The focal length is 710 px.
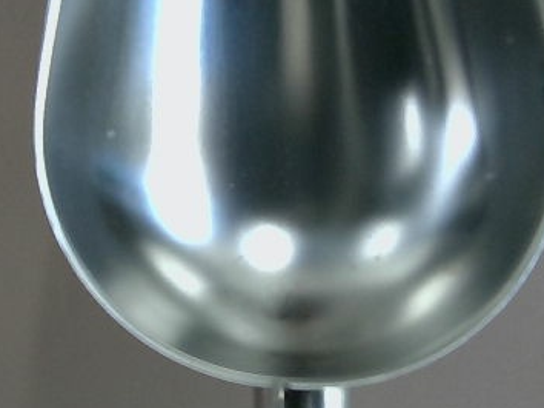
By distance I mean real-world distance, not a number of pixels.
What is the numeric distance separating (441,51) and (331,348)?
0.06 metres

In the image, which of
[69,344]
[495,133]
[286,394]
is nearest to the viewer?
[286,394]

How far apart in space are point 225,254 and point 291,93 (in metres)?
0.03

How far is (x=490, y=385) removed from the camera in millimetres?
272

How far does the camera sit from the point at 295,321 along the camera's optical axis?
0.12 m

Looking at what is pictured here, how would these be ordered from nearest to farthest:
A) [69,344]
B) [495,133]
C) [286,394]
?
[286,394] → [495,133] → [69,344]

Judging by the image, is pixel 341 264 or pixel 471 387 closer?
pixel 341 264

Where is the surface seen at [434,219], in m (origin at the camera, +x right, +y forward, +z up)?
(0.028, 0.124, -0.003)

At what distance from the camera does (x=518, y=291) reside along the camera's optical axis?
27.3 centimetres

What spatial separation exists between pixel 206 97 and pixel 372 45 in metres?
0.03

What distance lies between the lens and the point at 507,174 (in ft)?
0.42

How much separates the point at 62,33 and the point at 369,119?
0.06 meters

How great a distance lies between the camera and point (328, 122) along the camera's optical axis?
124 mm

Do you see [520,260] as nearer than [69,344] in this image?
Yes

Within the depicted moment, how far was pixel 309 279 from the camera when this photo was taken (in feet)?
0.40

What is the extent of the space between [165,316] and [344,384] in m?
0.03

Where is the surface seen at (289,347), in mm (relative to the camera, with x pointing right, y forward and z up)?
(3, 116, -23)

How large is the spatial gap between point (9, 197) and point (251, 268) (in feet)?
0.58

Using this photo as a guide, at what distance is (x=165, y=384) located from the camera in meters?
0.27

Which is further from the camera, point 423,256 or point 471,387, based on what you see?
point 471,387

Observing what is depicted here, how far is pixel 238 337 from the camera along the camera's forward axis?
0.12 m

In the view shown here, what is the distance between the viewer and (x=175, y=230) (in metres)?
0.12

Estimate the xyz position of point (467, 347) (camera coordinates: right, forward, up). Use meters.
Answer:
(0.075, 0.272, -0.055)
